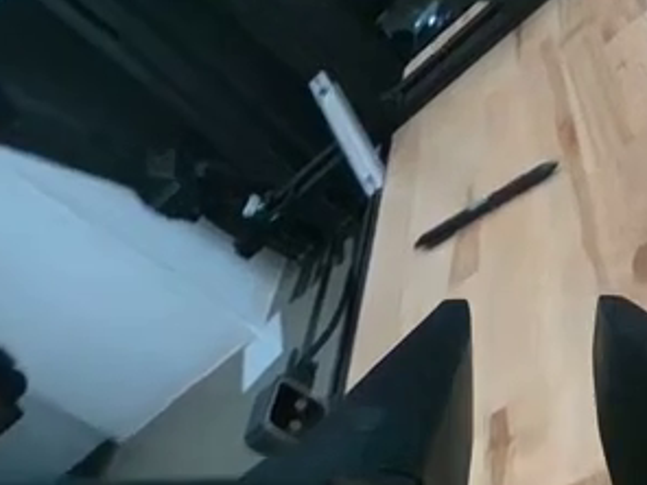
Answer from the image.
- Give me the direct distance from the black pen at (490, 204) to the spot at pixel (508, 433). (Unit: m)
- 0.20 m
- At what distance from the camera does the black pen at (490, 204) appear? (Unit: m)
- 0.52 m
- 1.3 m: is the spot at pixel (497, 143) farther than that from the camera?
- No
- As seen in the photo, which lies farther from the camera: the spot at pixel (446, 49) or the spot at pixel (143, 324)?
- The spot at pixel (143, 324)
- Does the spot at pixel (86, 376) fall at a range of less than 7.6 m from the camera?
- Yes
